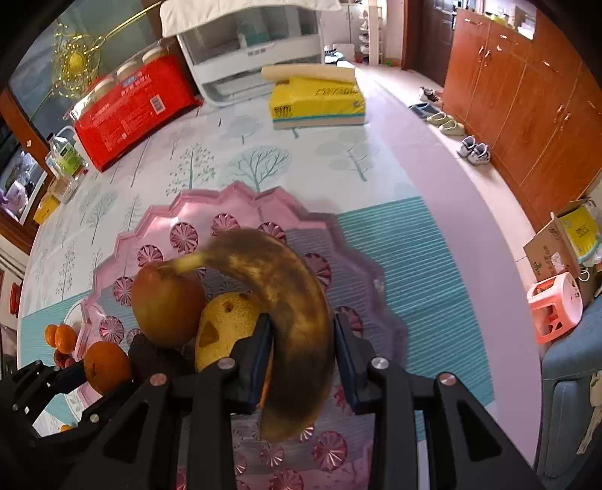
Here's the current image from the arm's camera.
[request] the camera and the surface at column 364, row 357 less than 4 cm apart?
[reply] no
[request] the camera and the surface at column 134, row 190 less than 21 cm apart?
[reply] no
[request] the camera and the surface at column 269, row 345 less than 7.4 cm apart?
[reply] no
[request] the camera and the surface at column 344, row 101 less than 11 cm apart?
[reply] no
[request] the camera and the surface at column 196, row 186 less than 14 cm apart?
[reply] no
